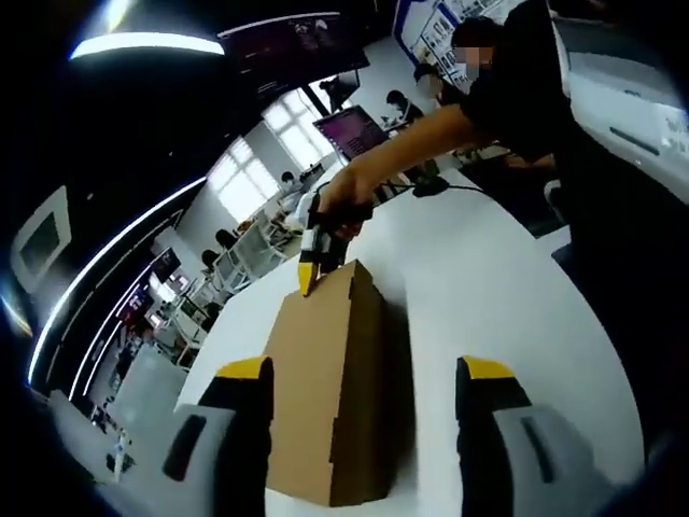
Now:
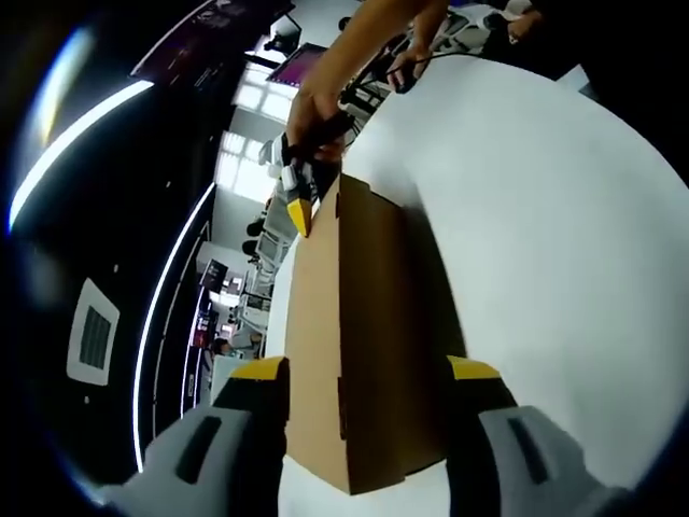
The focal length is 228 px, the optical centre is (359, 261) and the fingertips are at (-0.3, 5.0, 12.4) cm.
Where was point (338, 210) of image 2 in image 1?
[351, 293]
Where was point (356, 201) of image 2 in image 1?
[362, 289]
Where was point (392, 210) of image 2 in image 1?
[380, 303]
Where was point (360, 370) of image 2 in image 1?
[349, 417]
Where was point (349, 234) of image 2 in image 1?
[355, 314]
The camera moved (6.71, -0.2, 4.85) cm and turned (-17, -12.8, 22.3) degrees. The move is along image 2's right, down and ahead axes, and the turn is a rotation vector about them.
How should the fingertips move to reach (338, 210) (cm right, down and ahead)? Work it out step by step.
In image 1: (351, 293)
Lens distortion: small
Without the rotation = (351, 293) rotated by (17, 12.8, -22.3) degrees = (401, 217)
Shift in x = 401 − 338 = 63 px
Pixels from centre = 401 − 359 = 42 px
Depth = (focal length × move right − pixels from centre × move ahead) ÷ shift = (228 × 6.71 − 42 × 4.85) ÷ 63 = (1529.88 − 203.7) ÷ 63 = 1326.18 ÷ 63 = 21.1 cm
Right of the camera = (x − centre x) × depth ÷ focal length = (338 − 359) × 21.1 ÷ 228 = -1.9 cm
Down from the camera = (y − centre y) × depth ÷ focal length = (210 − 261) × 21.1 ÷ 228 = -4.7 cm
From the fingertips = (right, down, depth) − fingertips = (-1.9, -4.7, 21.1) − (-0.3, 5.0, 12.4) = (-1.6, -9.7, 8.7) cm
Would the fingertips close on that exact spot? no
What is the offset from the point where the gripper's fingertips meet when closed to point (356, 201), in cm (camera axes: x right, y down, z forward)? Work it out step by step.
In image 1: (362, 289)
Lens distortion: small
Without the rotation = (362, 289) rotated by (17, 12.8, -22.3) degrees = (411, 208)
Shift in x = 411 − 356 = 55 px
Pixels from centre = 411 − 359 = 52 px
Depth = (focal length × move right − pixels from centre × move ahead) ÷ shift = (228 × 6.71 − 52 × 4.85) ÷ 55 = (1529.88 − 252.2) ÷ 55 = 1277.68 ÷ 55 = 23.2 cm
Right of the camera ≈ -0.3 cm
Down from the camera ≈ -6.3 cm
From the fingertips = (right, down, depth) − fingertips = (-0.3, -6.3, 23.2) − (-0.3, 5.0, 12.4) = (0.0, -11.3, 10.8) cm
Would the fingertips close on that exact spot? no
